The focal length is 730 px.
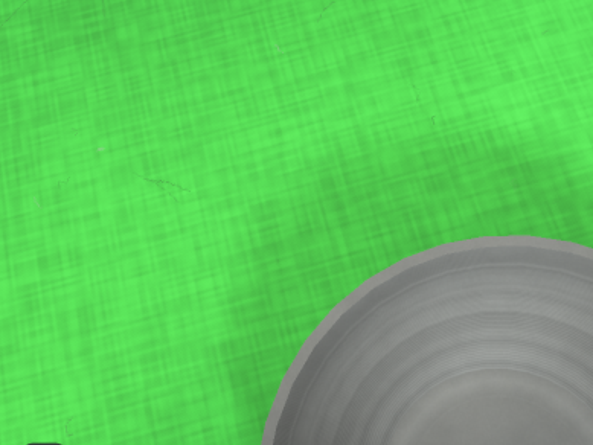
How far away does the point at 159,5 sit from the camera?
0.283 metres

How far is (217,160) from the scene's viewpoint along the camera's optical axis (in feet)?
0.847

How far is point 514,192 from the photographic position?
0.241 m

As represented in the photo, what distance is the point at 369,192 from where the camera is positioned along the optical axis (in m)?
0.247

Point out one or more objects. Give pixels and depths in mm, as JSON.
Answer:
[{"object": "bowl", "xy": [505, 425], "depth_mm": 214}]

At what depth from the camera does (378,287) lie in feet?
0.639

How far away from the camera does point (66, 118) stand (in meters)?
0.271

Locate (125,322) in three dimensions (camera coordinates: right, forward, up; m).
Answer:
(-0.056, 0.243, -0.033)

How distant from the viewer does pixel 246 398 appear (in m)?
0.230

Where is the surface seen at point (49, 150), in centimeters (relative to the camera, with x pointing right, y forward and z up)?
(-8.8, 26.8, 2.6)

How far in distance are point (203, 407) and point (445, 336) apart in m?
0.079

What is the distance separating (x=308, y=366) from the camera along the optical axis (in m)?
0.192
